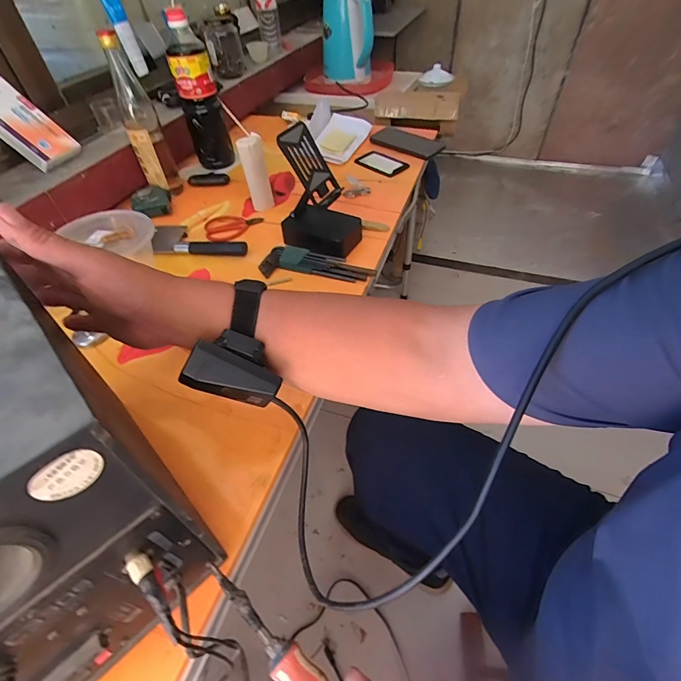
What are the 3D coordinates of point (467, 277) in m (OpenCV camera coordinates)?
(0.456, -0.227, 1.351)

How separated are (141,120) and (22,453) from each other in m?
0.759

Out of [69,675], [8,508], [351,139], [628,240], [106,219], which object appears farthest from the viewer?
[628,240]

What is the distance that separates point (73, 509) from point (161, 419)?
0.257 meters

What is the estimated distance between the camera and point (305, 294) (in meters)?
0.318

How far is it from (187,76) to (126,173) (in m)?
0.216

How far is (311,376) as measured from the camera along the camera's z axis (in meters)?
0.304

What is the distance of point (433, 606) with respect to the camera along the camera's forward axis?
0.724 metres

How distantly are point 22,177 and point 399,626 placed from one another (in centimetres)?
104.2

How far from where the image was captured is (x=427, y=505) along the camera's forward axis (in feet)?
1.436

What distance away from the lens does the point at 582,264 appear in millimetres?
1286

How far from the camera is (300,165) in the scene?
552mm

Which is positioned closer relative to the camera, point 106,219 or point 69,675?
point 69,675

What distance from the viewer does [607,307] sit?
201 mm

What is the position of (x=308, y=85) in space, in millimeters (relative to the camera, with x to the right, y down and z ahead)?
(-105, -845, 1258)

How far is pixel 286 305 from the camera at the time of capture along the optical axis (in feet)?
1.022

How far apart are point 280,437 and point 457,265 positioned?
1.156 m

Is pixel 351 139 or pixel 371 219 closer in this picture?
pixel 371 219

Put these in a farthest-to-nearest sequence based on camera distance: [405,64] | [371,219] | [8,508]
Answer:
[405,64] > [371,219] > [8,508]

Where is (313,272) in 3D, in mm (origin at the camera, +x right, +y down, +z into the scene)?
(-41, -106, 589)

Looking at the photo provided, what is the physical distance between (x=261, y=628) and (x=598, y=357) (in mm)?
297

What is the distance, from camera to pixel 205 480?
378 mm

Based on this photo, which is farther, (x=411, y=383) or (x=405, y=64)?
(x=405, y=64)
